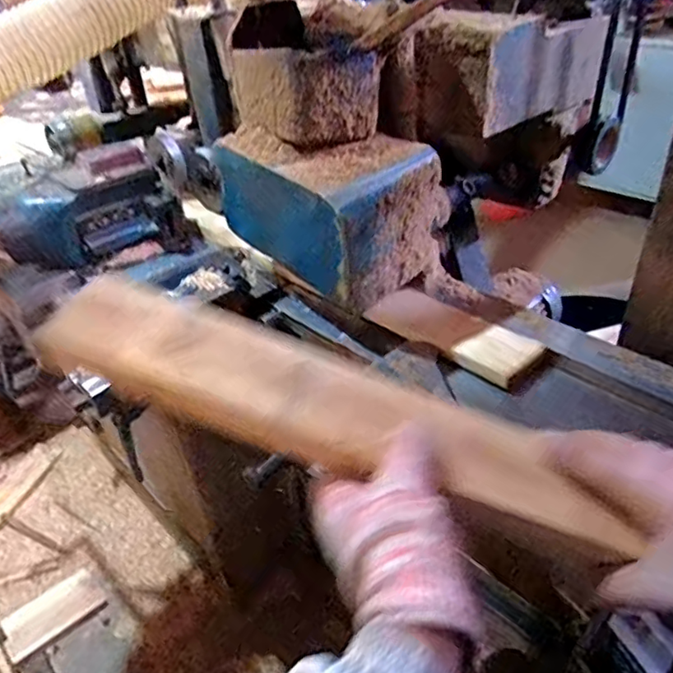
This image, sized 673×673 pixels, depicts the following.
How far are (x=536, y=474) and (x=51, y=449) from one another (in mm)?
1779

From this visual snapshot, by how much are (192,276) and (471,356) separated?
1.553 feet

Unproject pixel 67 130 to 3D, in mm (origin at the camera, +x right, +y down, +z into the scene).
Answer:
(-676, -518, 1433)

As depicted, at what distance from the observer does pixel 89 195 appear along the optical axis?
0.962 m

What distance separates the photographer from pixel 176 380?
1.248 feet

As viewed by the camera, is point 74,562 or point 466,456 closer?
point 466,456

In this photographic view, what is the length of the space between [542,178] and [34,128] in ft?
5.679

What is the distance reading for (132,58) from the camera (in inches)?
60.77

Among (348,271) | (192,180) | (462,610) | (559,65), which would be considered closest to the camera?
(462,610)

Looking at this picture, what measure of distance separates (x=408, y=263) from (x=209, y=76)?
2.043 feet

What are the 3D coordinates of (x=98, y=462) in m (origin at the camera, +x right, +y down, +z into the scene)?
(-0.743, 0.394, 1.778)

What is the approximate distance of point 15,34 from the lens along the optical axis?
2094 millimetres

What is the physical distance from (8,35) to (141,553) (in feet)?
6.235

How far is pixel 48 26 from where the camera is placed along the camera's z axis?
2.075 metres

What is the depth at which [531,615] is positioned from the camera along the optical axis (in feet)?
2.441

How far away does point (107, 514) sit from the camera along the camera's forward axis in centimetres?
162.1

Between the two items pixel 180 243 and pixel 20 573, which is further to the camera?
pixel 20 573

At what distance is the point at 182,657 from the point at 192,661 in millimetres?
30

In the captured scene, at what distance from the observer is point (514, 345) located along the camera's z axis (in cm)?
70.7

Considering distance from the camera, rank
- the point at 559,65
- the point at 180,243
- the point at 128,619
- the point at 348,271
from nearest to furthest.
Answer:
the point at 348,271 → the point at 559,65 → the point at 180,243 → the point at 128,619

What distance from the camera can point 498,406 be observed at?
0.691m

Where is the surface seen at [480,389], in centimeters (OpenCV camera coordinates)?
(17.8, 6.6, 70.4)

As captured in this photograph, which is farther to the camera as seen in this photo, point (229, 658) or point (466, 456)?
point (229, 658)
